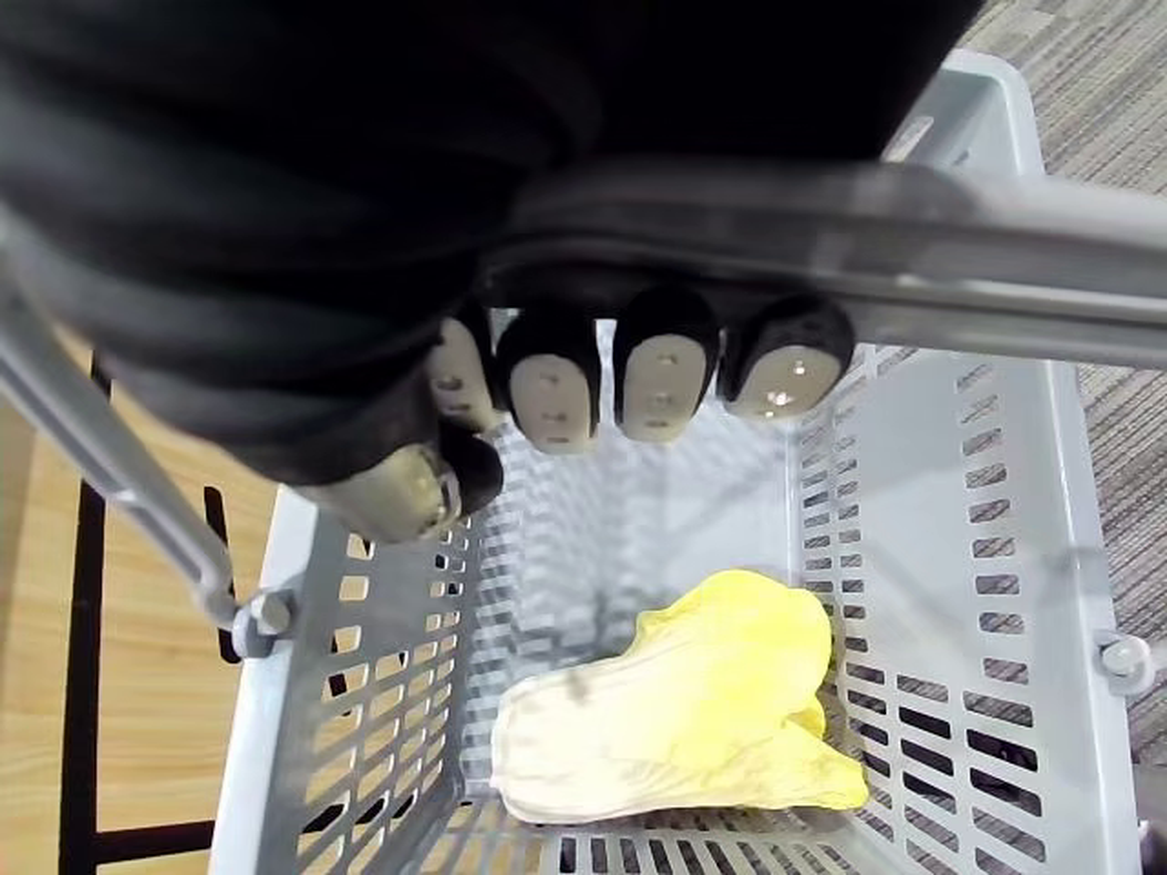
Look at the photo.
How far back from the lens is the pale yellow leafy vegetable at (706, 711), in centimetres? 27.5 centimetres.
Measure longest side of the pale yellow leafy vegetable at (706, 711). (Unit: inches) 6.4 inches.
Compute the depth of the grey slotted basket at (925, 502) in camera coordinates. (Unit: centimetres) 23.8 centimetres.
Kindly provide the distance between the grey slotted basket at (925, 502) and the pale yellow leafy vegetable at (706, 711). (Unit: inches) 5.6 inches.
